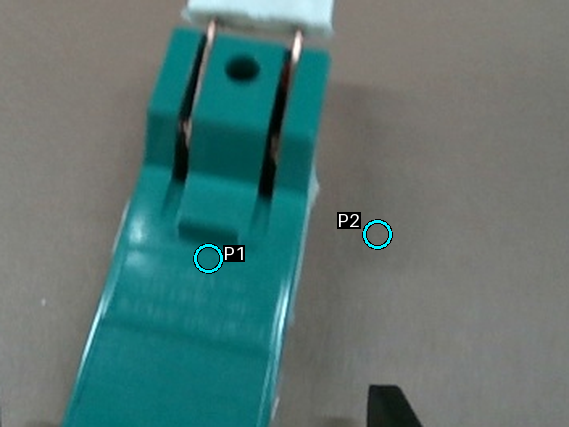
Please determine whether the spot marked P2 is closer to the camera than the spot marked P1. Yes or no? no
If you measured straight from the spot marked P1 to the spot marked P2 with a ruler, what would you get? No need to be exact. Roughly 6 cm.
